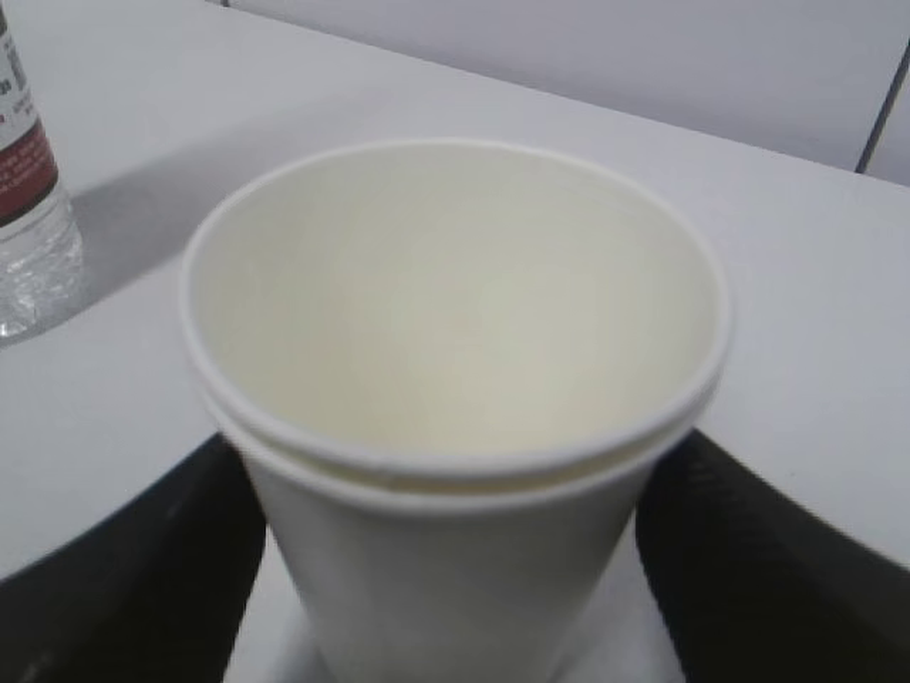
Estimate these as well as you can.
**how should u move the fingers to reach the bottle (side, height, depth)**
left 11.5 centimeters, up 1.2 centimeters, forward 9.4 centimeters

